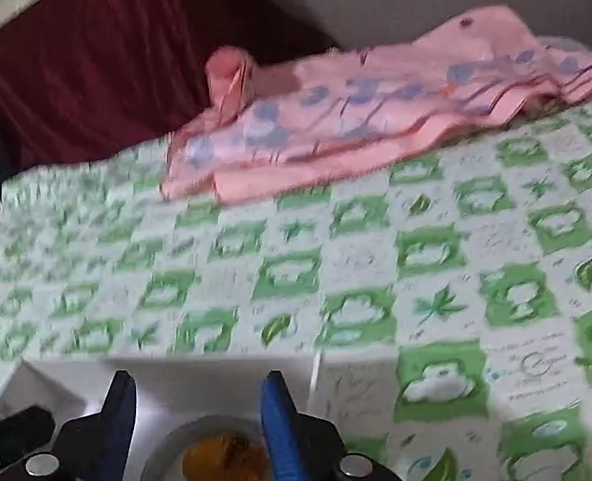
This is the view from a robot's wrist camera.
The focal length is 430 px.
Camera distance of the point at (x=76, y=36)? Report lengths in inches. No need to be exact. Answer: 20 inches
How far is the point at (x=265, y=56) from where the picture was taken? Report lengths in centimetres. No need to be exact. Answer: 62 centimetres
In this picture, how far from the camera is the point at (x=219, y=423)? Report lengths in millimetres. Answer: 190 millimetres
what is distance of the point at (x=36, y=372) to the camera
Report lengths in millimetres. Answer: 217 millimetres
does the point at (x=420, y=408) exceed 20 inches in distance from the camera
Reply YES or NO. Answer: NO
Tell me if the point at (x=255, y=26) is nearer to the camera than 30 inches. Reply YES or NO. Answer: YES
